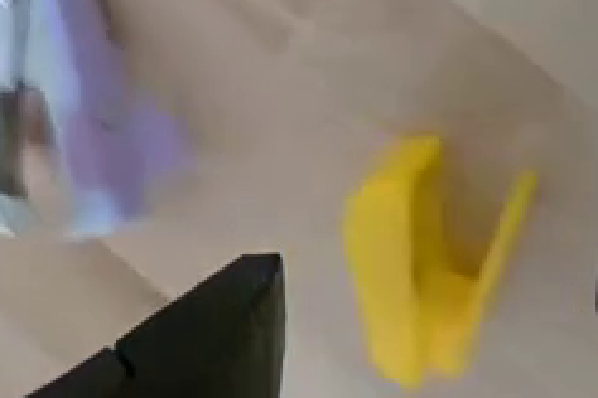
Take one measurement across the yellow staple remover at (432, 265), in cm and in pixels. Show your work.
Physical size ≈ 2.4 cm
Endpoints: (345, 232), (495, 290)
Size in the image = √((495 − 345)² + (290 − 232)²) = 161 px
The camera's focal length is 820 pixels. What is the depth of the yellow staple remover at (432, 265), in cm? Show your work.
Distance from the camera = focal length × physical size ÷ size in the image = 820 × 2.4 ÷ 161 = 12.2 cm
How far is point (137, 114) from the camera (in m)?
0.148
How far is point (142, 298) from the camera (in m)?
0.182
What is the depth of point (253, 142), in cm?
14.9
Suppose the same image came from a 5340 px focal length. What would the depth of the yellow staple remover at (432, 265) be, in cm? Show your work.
Distance from the camera = focal length × physical size ÷ size in the image = 5340 × 2.4 ÷ 161 = 79.6 cm
